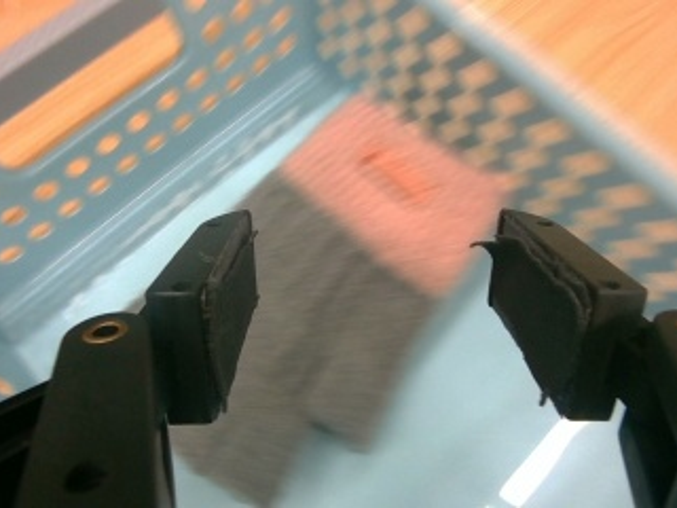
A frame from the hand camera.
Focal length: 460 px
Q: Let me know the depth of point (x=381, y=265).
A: Roughly 20.3 cm from the viewpoint.
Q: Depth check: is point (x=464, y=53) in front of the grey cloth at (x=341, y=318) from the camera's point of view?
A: yep
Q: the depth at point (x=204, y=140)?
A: I'd say 22.7 cm.
